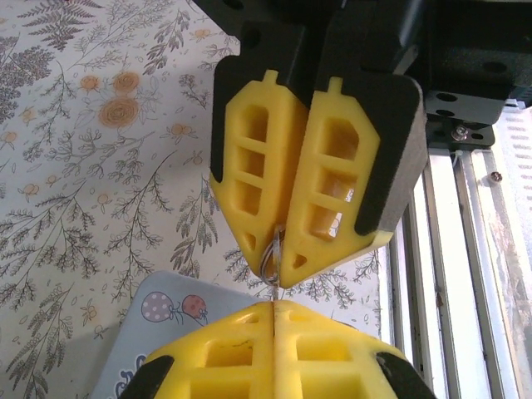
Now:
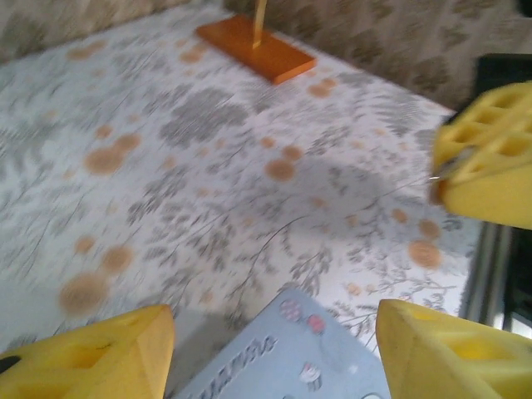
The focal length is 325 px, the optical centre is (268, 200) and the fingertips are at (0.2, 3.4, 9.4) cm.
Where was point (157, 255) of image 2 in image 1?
[6, 298]
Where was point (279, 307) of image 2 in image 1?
[141, 308]
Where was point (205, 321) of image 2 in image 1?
[100, 342]
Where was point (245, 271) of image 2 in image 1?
[124, 257]
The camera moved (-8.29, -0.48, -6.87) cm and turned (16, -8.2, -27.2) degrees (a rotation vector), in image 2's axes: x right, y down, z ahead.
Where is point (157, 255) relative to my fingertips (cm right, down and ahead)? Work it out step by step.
In image 1: (6, 298)
Lens distortion: small
With the camera's turn undone = (6, 298) rotated by (-16, 8.2, 27.2) degrees = (25, 265)
Parallax in x = 25 - 157 = -132 px
Pixels from centre = 25 - 268 = -243 px
Depth = (focal length · move right - pixels from centre · move ahead) / parallax = (325 · (-8.29) - (-243) · (-6.87)) / (-132) = (-2694.25 - 1669.41) / (-132) = -4363.66 / (-132) = 33.1 cm
Right of the camera ≈ -11.4 cm
Down from the camera ≈ 5.7 cm
From the fingertips = (right, down, depth) - fingertips = (-11.4, 5.7, 33.1) - (0.2, 3.4, 9.4) = (-11.6, 2.3, 23.7) cm
Would closing now pinch that exact spot? no
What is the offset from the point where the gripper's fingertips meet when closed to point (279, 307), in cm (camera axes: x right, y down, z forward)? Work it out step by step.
In image 1: (141, 308)
Lens distortion: small
With the camera's turn undone = (141, 308) rotated by (-16, 8.2, 27.2) degrees = (122, 341)
Parallax in x = 122 - 279 = -157 px
Pixels from centre = 122 - 268 = -146 px
Depth = (focal length · move right - pixels from centre · move ahead) / parallax = (325 · (-8.29) - (-146) · (-6.87)) / (-157) = (-2694.25 - 1003.02) / (-157) = -3697.27 / (-157) = 23.5 cm
Right of the camera = (x - centre x) · depth / focal length = (279 - 268) · 23.5 / 325 = 0.8 cm
Down from the camera = (y - centre y) · depth / focal length = (307 - 200) · 23.5 / 325 = 7.7 cm
From the fingertips = (right, down, depth) - fingertips = (0.8, 7.7, 23.5) - (0.2, 3.4, 9.4) = (0.6, 4.3, 14.1) cm
Would closing now pinch that exact spot? no
